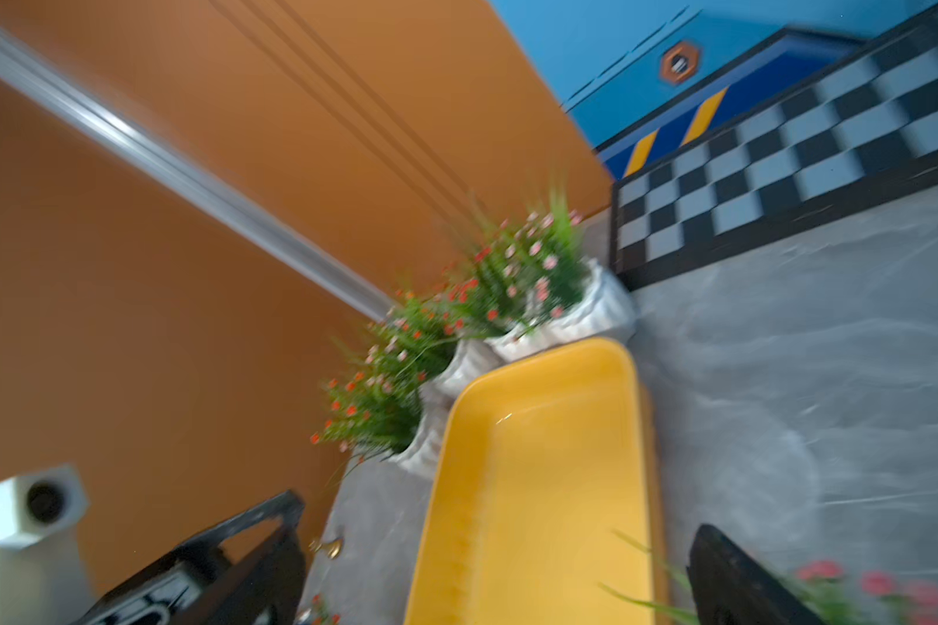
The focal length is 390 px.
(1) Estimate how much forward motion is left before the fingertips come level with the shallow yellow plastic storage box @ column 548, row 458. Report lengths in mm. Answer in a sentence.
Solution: To be level with the shallow yellow plastic storage box @ column 548, row 458, the gripper must still advance 272 mm.
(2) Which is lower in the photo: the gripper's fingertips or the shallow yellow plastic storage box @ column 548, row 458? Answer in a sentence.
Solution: In the photo, the gripper's fingertips appear lower than the shallow yellow plastic storage box @ column 548, row 458.
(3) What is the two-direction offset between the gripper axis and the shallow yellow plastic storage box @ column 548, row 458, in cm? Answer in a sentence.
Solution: Aligning the claw with the shallow yellow plastic storage box @ column 548, row 458 in the gripper's own frame takes 5.7 cm right and 23.8 cm down.
